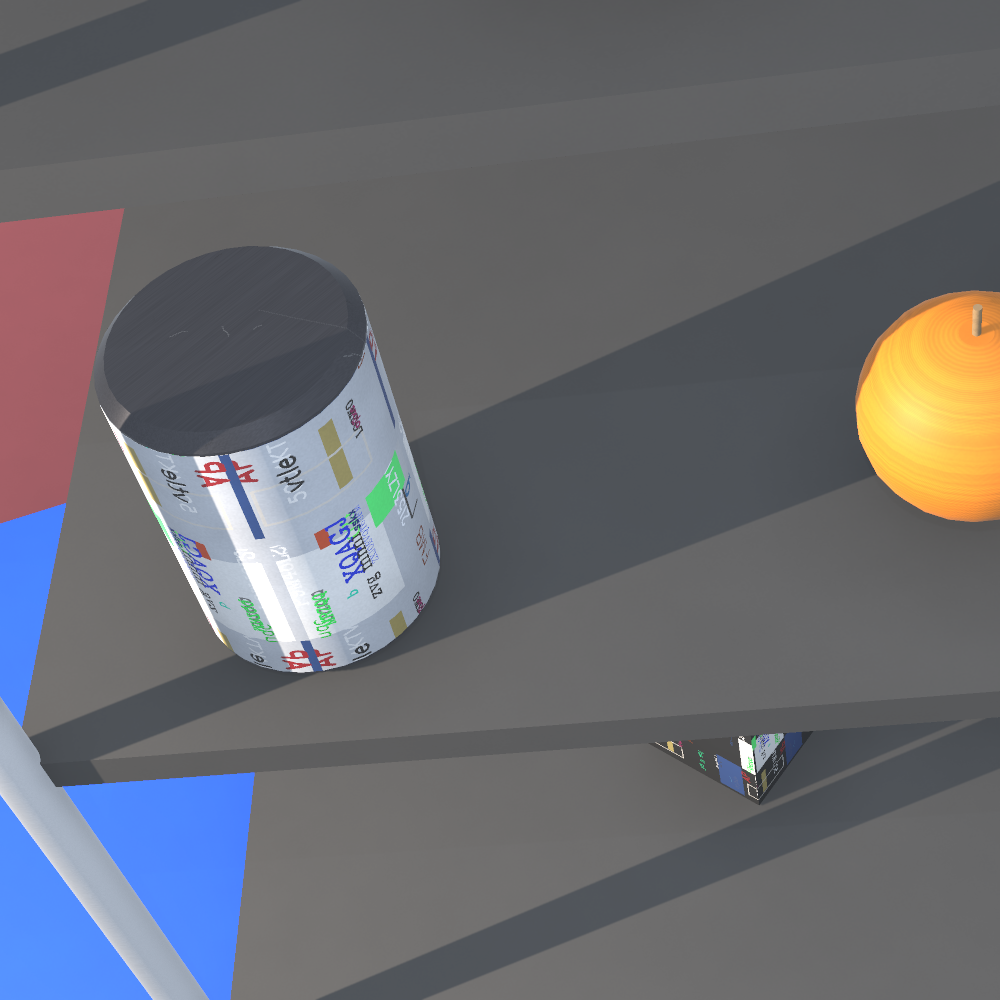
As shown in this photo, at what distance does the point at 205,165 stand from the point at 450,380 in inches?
10.07

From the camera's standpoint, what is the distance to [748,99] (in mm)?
362

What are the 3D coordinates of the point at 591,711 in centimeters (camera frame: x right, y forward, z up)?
(2.6, 54.0, -6.0)

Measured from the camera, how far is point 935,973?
707 mm

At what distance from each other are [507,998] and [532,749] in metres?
0.215

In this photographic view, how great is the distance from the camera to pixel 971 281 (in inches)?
24.27

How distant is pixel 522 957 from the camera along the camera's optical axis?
738 millimetres

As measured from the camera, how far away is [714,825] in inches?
29.91

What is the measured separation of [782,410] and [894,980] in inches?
9.51

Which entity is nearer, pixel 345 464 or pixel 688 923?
pixel 345 464

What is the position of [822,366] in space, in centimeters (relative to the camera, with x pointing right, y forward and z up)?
(10.2, 60.5, 4.2)

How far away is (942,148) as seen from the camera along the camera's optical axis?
656 millimetres

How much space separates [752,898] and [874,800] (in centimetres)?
6.4

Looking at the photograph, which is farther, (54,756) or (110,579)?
(110,579)

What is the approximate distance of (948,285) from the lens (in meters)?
0.617

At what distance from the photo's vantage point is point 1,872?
0.820m

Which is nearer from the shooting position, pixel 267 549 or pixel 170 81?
pixel 170 81

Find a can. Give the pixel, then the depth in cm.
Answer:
(272, 455), 48.5 cm
